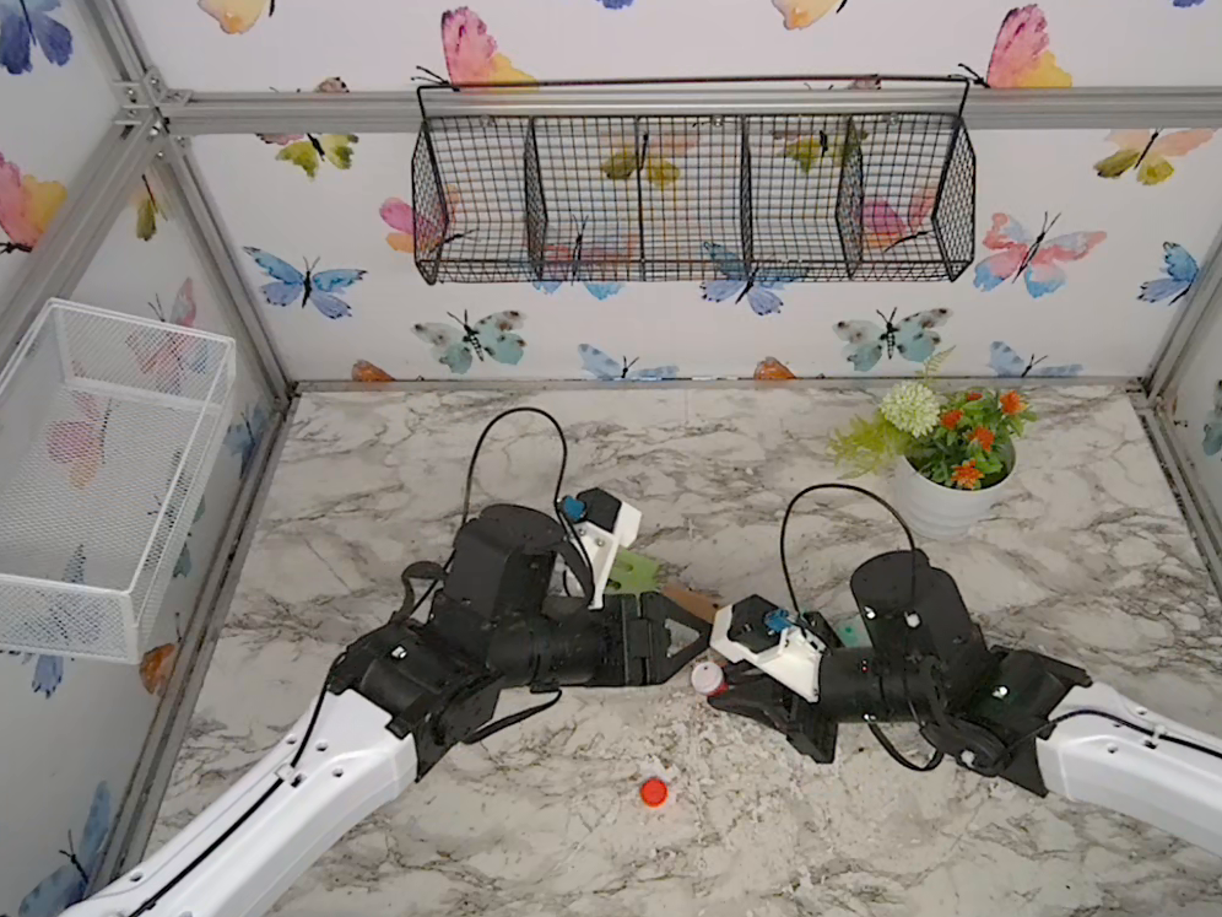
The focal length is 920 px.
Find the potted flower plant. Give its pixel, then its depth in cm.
(947, 452), 99.7 cm
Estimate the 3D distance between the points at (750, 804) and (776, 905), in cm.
9.2
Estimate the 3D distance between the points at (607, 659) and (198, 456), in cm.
35.2
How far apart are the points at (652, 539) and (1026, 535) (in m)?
0.439
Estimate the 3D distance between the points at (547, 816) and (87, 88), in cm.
83.3
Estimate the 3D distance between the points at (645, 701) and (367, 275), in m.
0.625
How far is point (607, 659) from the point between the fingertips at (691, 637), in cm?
10.3
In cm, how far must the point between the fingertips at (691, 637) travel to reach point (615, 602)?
11.1
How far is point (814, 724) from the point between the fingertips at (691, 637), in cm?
11.9
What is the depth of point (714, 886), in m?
0.839
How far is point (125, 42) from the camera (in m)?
0.889
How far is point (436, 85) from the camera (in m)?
0.951
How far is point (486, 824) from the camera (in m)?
0.871
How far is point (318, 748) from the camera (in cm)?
50.3
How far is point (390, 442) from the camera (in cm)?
118.5
